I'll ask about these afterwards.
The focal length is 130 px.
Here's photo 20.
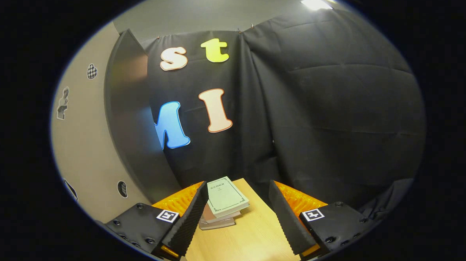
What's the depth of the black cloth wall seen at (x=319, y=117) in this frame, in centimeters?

50.0

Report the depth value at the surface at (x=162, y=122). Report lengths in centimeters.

64.0

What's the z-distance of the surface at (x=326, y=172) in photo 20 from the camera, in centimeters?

49.2

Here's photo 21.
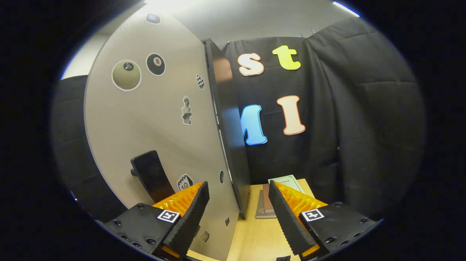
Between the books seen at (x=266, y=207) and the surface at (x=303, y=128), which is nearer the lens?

books seen at (x=266, y=207)

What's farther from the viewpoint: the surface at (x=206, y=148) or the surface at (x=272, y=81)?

surface at (x=272, y=81)

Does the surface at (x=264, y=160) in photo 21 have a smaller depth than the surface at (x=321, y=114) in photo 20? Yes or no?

no

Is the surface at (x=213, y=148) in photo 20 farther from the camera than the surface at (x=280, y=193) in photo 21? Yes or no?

yes

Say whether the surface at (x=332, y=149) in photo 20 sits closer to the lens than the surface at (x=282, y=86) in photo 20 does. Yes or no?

yes

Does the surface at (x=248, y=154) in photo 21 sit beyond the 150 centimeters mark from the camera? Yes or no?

no

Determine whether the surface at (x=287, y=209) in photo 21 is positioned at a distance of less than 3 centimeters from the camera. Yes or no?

no

